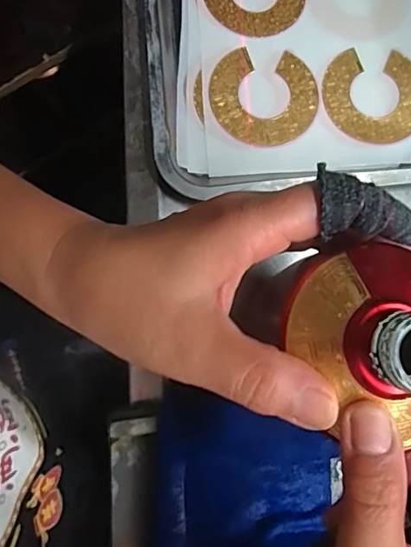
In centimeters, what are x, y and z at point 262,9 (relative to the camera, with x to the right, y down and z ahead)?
(4.7, -21.6, 37.3)

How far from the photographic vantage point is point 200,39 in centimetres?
37.0

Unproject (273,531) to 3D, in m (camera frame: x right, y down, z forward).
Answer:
(0.042, 0.141, 0.314)

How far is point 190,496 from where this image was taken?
1.088 feet

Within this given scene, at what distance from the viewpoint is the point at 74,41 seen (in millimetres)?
522

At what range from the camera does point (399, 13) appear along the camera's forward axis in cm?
37.1

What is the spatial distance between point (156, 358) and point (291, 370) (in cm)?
4.9

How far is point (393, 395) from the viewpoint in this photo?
18.4cm

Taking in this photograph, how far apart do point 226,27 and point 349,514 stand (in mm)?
337

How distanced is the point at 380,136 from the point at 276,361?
0.832 ft

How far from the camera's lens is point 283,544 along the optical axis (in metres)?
0.31

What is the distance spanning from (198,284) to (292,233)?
4.1cm

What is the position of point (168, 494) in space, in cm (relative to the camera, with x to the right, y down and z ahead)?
(-1.8, 12.6, 33.5)

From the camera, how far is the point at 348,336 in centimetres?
18.6

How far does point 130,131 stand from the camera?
36.7cm

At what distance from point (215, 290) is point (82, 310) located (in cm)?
5.3

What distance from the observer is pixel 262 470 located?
326mm
